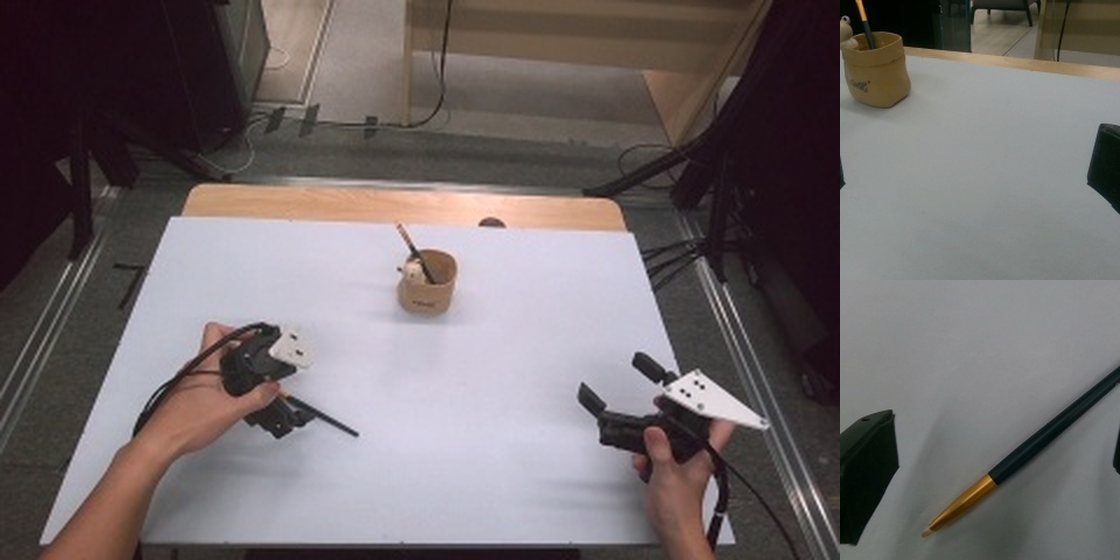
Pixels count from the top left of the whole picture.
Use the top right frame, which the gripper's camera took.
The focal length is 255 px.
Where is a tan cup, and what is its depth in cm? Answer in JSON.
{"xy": [875, 70], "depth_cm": 29.9}
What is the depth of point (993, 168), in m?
0.227
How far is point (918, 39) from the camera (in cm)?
154.6
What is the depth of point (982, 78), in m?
0.381
